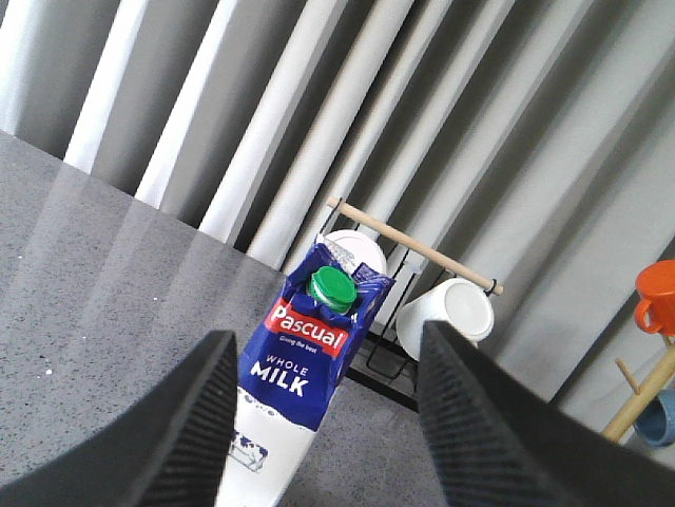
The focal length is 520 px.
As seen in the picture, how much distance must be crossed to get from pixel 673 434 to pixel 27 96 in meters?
1.02

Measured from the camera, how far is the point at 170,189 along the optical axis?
79.4 cm

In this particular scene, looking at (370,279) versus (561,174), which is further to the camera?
(561,174)

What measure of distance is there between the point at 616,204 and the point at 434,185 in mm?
274

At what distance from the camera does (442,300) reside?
59.3cm

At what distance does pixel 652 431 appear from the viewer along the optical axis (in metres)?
0.72

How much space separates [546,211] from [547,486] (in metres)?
0.75

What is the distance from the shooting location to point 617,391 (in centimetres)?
87.7

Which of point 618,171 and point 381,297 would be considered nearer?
point 381,297

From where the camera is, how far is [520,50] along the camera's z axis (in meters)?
0.71

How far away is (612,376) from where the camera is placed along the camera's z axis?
0.88m

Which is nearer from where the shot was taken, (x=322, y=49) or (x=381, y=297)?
(x=381, y=297)

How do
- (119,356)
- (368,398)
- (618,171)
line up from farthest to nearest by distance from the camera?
(618,171)
(368,398)
(119,356)

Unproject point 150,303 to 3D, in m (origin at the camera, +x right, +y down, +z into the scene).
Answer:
(-0.203, 0.079, 0.563)

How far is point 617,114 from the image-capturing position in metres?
0.71

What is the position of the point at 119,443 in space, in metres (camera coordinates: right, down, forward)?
(-0.031, 0.030, 0.073)

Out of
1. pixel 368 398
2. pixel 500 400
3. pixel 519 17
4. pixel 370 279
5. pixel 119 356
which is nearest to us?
pixel 500 400

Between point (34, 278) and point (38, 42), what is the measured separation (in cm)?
42.9

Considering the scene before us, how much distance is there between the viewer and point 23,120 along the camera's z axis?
2.602 feet

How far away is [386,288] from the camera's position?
1.180 ft

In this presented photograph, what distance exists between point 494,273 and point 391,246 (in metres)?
0.17

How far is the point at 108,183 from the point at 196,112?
0.19m

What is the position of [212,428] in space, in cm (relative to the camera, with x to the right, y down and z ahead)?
(-2.3, 3.6, 9.5)
